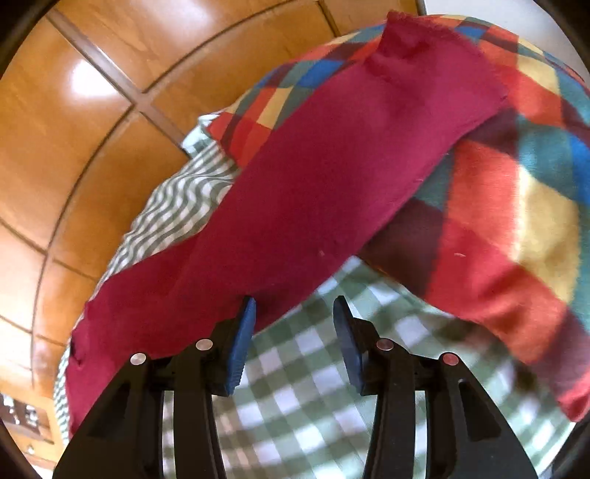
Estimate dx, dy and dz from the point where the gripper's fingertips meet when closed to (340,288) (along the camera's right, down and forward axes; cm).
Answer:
(2.5, -1.2, 0.1)

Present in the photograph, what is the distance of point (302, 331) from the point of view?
0.425 feet

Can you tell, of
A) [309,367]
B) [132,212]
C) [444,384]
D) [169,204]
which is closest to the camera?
[444,384]

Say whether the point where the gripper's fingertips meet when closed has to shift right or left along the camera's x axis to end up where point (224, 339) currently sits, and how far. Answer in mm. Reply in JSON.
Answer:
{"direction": "left", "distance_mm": 29}

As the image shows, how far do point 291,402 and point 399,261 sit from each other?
0.319ft

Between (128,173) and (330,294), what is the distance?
404 millimetres

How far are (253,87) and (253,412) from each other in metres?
0.32

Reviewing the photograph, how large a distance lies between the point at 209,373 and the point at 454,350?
0.358 feet

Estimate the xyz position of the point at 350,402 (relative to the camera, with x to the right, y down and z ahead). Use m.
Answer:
(0.028, 0.081, 0.095)

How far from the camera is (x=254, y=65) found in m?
0.31

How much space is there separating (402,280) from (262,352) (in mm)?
96

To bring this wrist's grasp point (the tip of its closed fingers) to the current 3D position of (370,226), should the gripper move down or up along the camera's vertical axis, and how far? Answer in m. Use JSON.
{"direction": "up", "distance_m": 0.045}

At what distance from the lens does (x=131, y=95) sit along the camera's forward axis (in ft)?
0.76

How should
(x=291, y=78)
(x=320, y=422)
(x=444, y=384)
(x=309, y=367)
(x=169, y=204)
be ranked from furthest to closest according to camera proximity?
1. (x=169, y=204)
2. (x=291, y=78)
3. (x=309, y=367)
4. (x=320, y=422)
5. (x=444, y=384)

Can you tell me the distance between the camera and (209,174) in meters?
0.23

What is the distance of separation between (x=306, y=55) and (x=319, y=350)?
0.27 metres

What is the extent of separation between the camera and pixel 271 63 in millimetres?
318

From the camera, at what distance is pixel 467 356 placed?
0.08 m

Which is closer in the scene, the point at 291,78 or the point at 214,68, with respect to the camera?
the point at 291,78

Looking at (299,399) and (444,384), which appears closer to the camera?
(444,384)

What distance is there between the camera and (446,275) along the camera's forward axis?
7.6 cm

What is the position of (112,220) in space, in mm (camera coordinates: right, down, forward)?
(-366, -51, 342)

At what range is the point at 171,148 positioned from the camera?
33.6 centimetres

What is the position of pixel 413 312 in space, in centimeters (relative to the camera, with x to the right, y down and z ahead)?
(6.0, 3.4, 10.2)

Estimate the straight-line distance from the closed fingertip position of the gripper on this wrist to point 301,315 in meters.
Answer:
0.008

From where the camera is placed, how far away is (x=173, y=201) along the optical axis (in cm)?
26.9

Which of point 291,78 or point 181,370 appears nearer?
point 181,370
